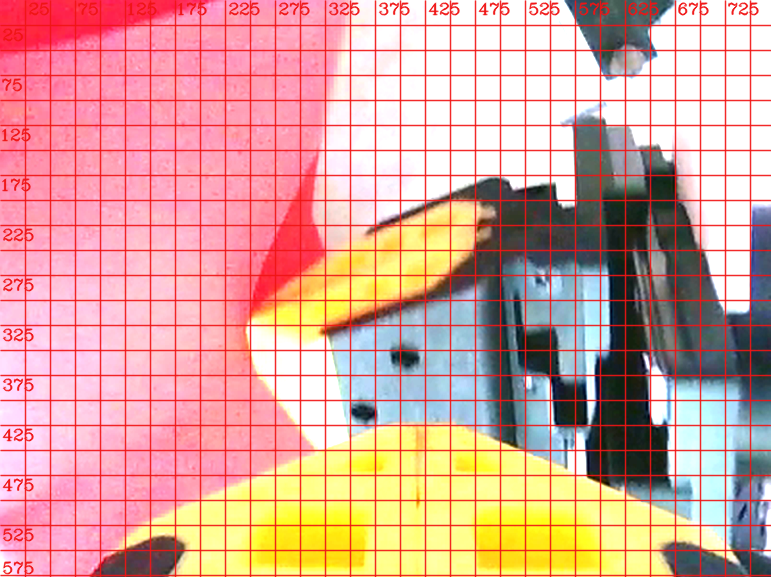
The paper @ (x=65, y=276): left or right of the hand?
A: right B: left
B
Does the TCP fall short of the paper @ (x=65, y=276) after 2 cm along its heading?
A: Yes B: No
A
